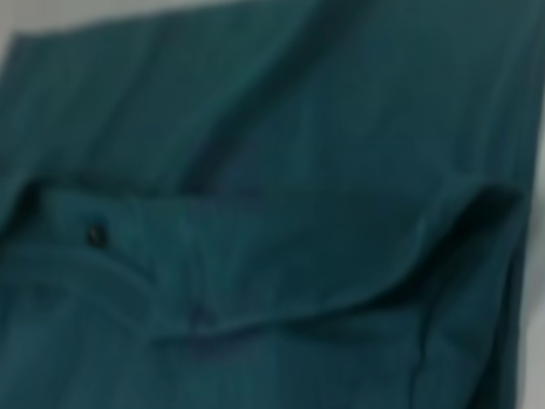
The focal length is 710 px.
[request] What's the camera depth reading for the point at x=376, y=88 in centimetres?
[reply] approx. 43cm
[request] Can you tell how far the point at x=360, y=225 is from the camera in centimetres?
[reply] approx. 37cm
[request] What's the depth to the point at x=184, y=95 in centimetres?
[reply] approx. 51cm
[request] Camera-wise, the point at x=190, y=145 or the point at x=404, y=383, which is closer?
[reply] the point at x=404, y=383
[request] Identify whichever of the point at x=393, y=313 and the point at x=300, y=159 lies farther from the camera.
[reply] the point at x=300, y=159
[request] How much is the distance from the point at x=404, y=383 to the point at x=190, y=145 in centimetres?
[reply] approx. 22cm
